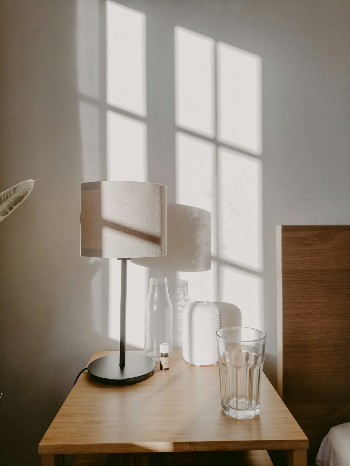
Operator: Please tell me how long the clear tumbler at (240,369) is.
Robot: 15.6 cm
Operator: Estimate how far from the lens the clear tumbler at (240,369) is.
Robot: 66.3 cm
Operator: Is it the white diffuser or the table lamp that's closer to the camera?
Robot: the table lamp
